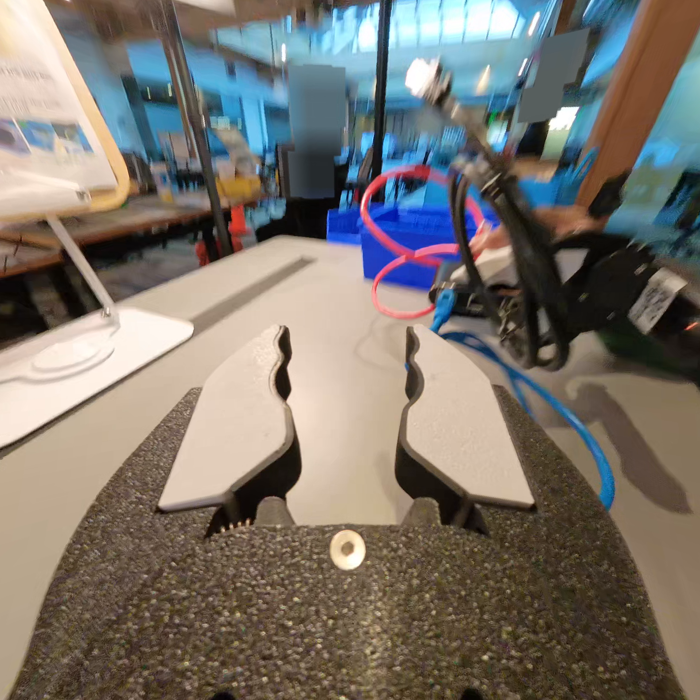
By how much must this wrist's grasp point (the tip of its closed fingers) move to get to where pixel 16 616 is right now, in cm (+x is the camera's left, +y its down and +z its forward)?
(17.7, 15.2, 1.3)

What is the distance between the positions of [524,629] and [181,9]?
7.254 meters

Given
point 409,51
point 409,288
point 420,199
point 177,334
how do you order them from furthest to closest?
point 409,51
point 420,199
point 409,288
point 177,334

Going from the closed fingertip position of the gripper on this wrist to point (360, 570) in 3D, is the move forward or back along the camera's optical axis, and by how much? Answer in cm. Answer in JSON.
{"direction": "back", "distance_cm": 9.6}

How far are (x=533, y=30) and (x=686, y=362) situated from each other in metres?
6.869

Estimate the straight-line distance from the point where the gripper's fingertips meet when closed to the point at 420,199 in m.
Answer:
1.740

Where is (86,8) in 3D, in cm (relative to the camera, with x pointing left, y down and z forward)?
(399.1, -517.1, 444.3)

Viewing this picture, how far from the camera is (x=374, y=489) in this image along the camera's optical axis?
0.218 m

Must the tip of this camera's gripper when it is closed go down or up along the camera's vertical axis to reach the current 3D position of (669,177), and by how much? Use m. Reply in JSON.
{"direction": "up", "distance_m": 1.923}

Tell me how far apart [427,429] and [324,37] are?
711.0 centimetres

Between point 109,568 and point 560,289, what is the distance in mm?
222

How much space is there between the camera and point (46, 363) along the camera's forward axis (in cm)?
32.1

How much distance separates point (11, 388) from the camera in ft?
0.978

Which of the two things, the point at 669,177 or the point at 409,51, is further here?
the point at 409,51

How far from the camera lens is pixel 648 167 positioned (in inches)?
133.11

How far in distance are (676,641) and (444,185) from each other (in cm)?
101.4

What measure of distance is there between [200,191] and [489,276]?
284.4 cm

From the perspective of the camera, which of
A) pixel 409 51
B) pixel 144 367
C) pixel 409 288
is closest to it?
pixel 144 367

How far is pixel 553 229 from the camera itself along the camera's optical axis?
23.9 centimetres

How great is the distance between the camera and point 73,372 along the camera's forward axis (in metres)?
0.315

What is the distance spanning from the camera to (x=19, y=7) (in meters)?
0.291

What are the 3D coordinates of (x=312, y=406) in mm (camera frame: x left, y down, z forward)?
(37, 55, 287)

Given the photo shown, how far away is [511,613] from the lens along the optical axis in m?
0.043

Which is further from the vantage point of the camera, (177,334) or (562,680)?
(177,334)

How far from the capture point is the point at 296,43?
495.7 cm

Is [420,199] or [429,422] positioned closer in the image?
[429,422]

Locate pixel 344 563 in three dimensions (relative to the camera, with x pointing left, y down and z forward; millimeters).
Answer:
(1, 37, 52)
